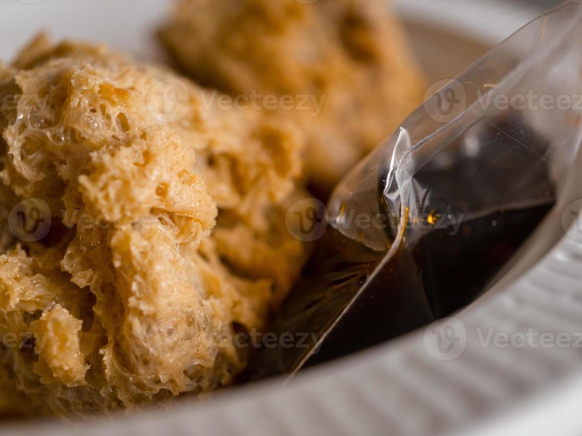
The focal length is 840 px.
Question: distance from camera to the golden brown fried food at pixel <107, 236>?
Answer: 92 mm.

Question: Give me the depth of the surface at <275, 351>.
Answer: 104 mm.

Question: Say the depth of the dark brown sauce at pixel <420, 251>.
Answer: 104 mm.

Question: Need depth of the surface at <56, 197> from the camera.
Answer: 98 mm.

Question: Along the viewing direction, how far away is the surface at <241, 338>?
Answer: 107 mm.

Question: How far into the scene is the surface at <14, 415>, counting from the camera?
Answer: 106 mm.

